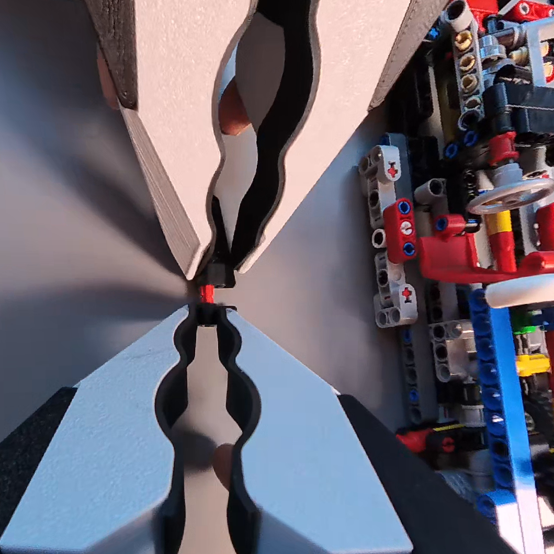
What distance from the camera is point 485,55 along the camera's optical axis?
191mm

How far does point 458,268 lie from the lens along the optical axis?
0.579ft

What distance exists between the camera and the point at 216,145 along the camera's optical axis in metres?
0.115

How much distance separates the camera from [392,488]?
72 mm

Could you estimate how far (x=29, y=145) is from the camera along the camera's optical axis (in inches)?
5.60

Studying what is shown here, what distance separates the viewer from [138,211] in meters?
0.153

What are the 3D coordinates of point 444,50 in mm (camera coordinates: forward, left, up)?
(196, -61, 84)

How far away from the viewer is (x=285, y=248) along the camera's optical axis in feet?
0.574

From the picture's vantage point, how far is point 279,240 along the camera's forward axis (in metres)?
0.174

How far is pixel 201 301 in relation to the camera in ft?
0.500
